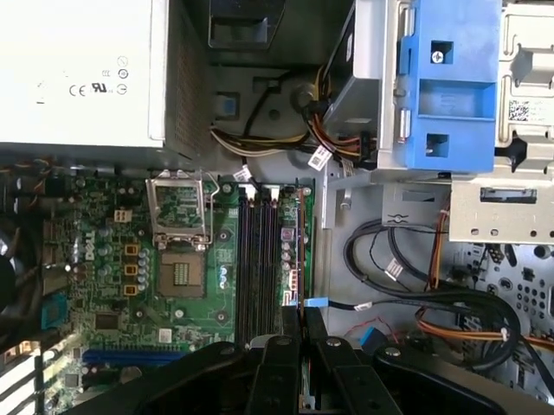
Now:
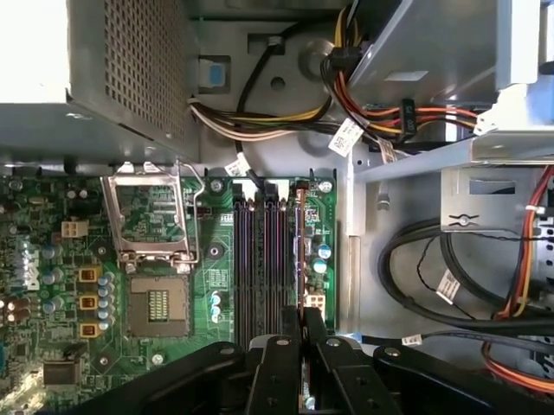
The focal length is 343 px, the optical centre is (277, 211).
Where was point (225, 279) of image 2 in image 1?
[230, 257]
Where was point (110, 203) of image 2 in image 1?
[151, 199]
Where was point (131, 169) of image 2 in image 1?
[168, 175]
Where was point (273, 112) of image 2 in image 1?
[270, 136]
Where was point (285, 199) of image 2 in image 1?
[276, 199]
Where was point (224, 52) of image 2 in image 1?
[235, 90]
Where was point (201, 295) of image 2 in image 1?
[212, 267]
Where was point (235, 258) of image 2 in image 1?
[239, 242]
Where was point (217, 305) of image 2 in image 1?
[224, 275]
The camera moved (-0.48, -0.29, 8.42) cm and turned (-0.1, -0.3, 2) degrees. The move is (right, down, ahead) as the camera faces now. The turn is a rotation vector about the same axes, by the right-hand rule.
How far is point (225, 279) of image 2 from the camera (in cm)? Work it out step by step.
Match in image 1: (230, 257)
Lens distortion: small
With the camera's turn undone = (230, 257) rotated by (0.1, 0.3, -2) degrees = (233, 258)
Parallax in y = 258 - 279 = -21 px
Pixels from centre = 258 - 211 = 47 px
Depth = (focal length * move down - pixels from centre * move ahead) / parallax = (343 * (-0.29) - 47 * 8.42) / (-21) = (-99.47 - 395.74) / (-21) = -495.21 / (-21) = 23.6 cm
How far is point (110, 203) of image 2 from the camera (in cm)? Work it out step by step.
Match in image 1: (151, 199)
Lens distortion: small
With the camera's turn undone = (151, 199) rotated by (0.1, 0.3, -2) degrees = (153, 203)
Parallax in x = 153 - 110 = 43 px
Pixels from centre = 153 - 277 = -124 px
Depth = (focal length * move right - pixels from centre * move ahead) / parallax = (343 * (-0.48) - (-124) * 8.42) / 43 = (-164.64 - (-1044.08)) / 43 = 879.44 / 43 = 20.5 cm
